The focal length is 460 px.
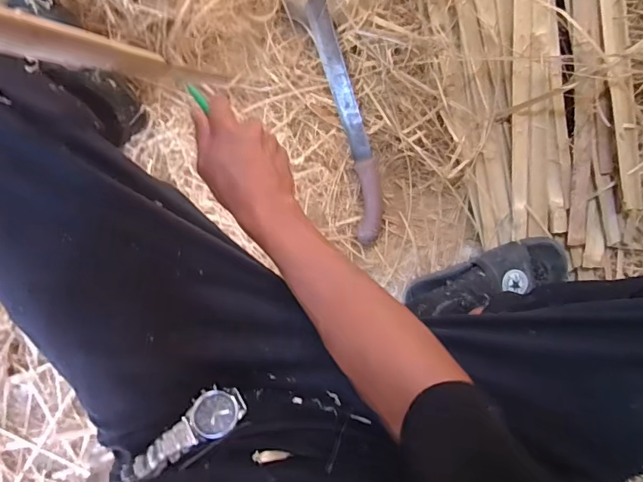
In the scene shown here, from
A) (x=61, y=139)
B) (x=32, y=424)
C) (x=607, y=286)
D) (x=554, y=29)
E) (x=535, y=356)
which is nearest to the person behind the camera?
(x=61, y=139)

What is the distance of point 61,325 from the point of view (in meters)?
0.352

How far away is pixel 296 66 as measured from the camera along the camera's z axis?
0.750 m

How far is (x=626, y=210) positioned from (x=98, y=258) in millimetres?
730

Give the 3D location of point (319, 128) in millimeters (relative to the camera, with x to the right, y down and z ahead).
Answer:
(1, -182, 741)

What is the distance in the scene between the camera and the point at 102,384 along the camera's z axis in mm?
375

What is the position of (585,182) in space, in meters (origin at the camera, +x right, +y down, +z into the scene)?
(0.407, -0.090, 0.675)

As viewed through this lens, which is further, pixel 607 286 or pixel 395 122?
pixel 395 122

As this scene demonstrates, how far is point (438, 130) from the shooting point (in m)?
0.723

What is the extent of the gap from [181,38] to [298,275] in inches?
22.03

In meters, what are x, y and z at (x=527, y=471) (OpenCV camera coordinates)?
(0.122, 0.136, 0.265)

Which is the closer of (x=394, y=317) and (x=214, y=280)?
(x=394, y=317)

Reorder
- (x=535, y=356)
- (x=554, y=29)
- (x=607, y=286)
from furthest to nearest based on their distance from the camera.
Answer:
1. (x=554, y=29)
2. (x=607, y=286)
3. (x=535, y=356)

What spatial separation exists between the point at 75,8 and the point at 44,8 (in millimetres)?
49

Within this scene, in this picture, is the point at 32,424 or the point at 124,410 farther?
the point at 32,424

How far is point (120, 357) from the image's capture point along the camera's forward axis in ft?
1.205

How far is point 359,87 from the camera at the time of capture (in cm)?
73.8

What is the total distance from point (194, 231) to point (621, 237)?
26.36 inches

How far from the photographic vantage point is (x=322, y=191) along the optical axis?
74.2 centimetres

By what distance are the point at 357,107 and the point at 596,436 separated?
1.838 feet

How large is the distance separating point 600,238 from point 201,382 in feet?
2.072

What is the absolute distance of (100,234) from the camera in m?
0.353

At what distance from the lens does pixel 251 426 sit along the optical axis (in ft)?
1.278
